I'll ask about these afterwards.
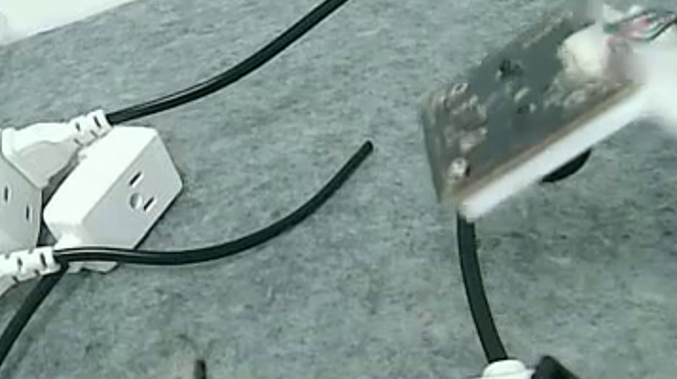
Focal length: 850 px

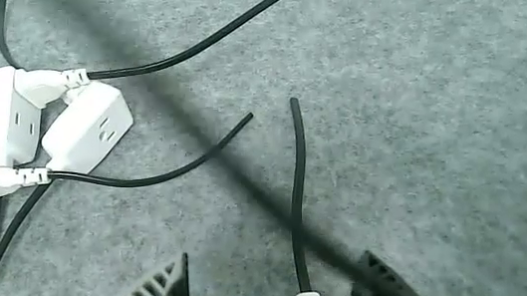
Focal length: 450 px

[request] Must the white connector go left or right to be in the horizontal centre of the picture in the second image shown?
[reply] right
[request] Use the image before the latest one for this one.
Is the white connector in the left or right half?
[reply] left
